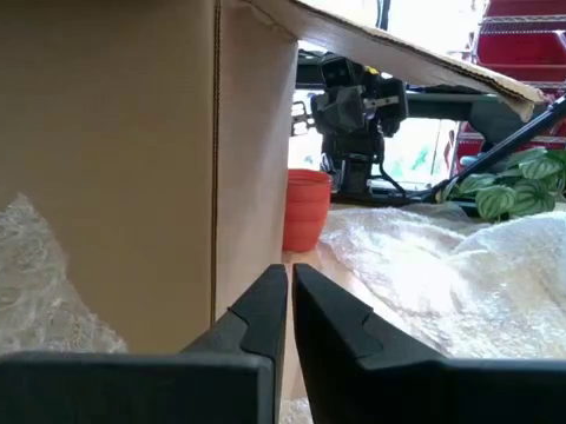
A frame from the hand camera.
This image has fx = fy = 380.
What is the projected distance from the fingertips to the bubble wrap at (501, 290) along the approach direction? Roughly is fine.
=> Still 26 cm.
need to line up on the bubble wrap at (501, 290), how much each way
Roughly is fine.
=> The offset is 26 cm right and 16 cm down.
